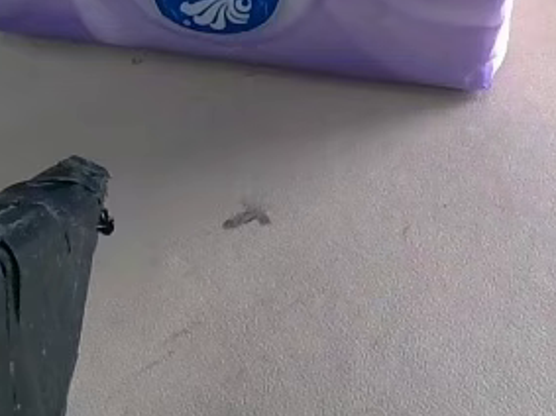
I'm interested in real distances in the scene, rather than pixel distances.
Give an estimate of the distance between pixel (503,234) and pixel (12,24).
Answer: 12.3 cm
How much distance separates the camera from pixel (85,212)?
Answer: 9.3 cm
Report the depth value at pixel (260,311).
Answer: 14.8 cm
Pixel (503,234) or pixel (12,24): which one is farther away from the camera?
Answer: Pixel (12,24)
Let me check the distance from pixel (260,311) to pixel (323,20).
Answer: 6.3 cm
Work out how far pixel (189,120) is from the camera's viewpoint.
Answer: 17.5 cm
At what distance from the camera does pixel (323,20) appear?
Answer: 16.3 cm
